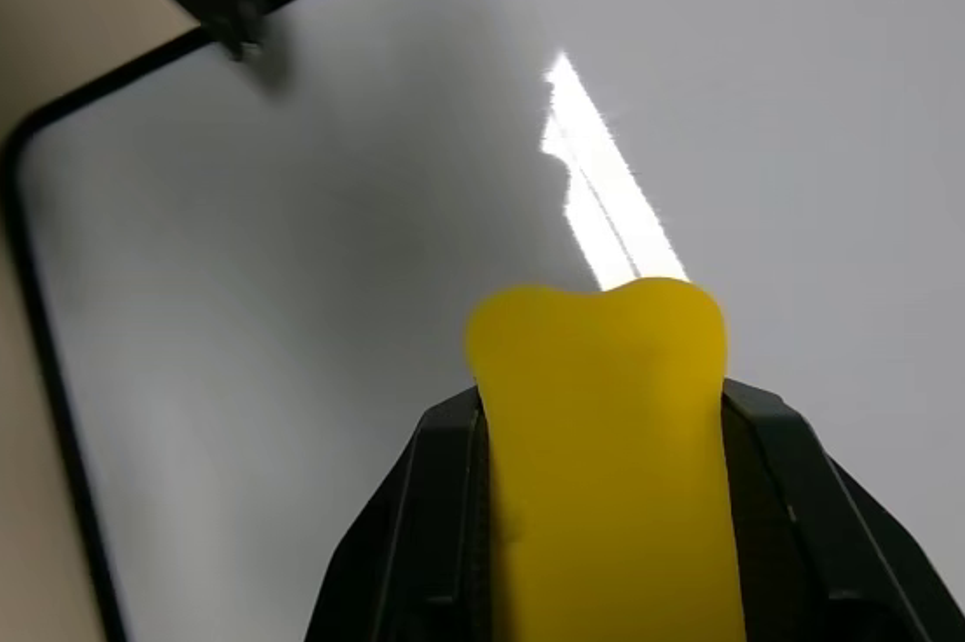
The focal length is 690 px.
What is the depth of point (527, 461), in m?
0.08
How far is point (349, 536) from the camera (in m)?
0.07
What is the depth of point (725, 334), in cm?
9.0
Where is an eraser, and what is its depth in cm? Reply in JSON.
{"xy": [604, 454], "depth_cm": 8.4}
